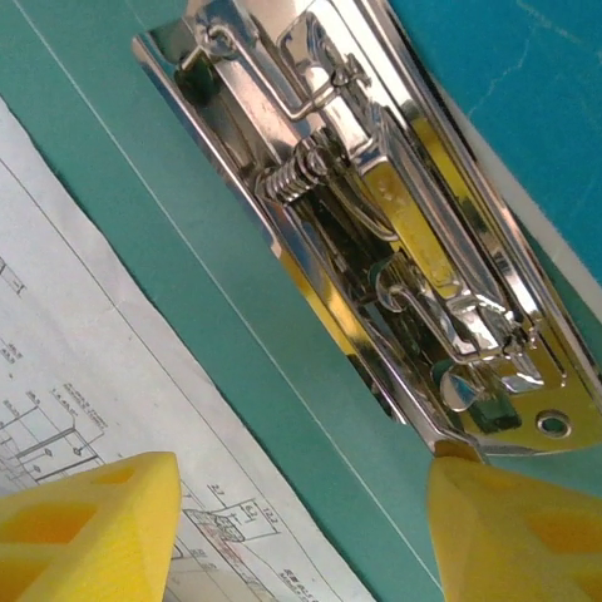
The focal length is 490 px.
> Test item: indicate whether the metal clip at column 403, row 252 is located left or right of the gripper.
right
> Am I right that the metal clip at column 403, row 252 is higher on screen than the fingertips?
yes
